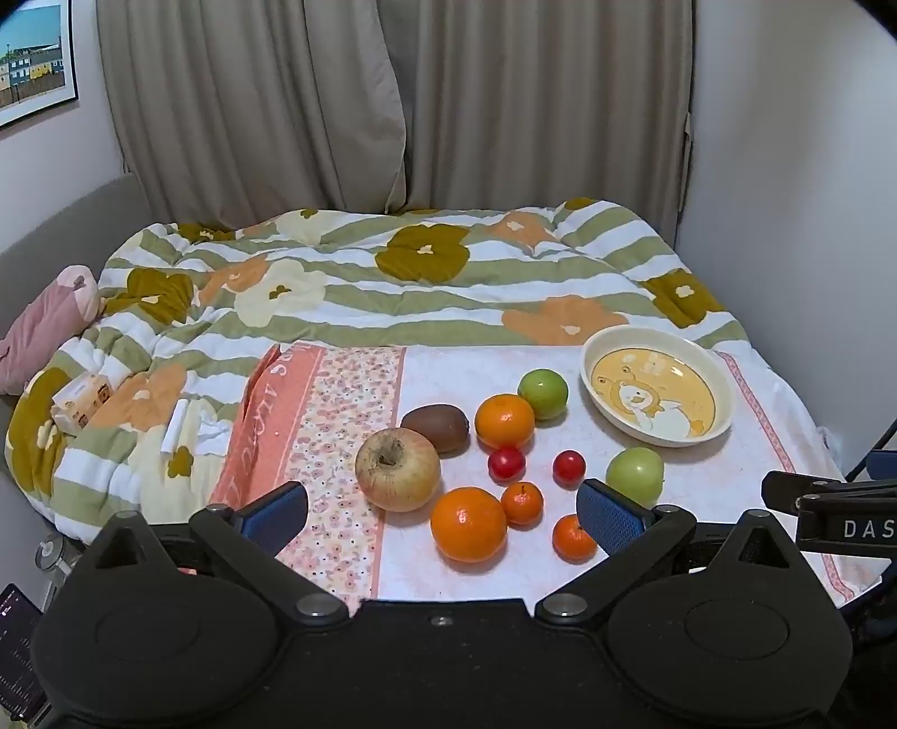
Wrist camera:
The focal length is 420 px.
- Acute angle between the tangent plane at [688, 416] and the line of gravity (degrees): 89
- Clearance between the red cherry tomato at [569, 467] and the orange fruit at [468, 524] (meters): 0.075
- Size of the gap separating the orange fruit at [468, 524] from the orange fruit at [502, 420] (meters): 0.073
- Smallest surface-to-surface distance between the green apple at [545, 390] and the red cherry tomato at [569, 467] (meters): 0.057
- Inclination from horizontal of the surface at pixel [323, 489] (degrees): 0
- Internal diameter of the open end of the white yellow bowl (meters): 0.184
